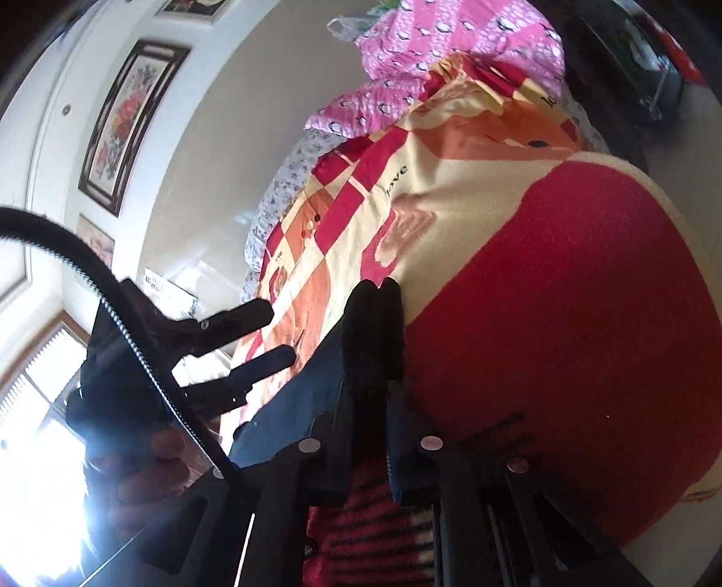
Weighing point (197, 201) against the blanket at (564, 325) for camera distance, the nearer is the blanket at (564, 325).
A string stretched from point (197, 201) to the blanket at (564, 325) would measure 187.0 centimetres.
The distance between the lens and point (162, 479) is 12.2 centimetres.
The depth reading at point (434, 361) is 11.6 centimetres.
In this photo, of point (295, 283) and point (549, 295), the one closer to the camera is point (549, 295).
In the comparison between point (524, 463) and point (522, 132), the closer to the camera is point (524, 463).
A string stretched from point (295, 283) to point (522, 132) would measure 48.6 centimetres.
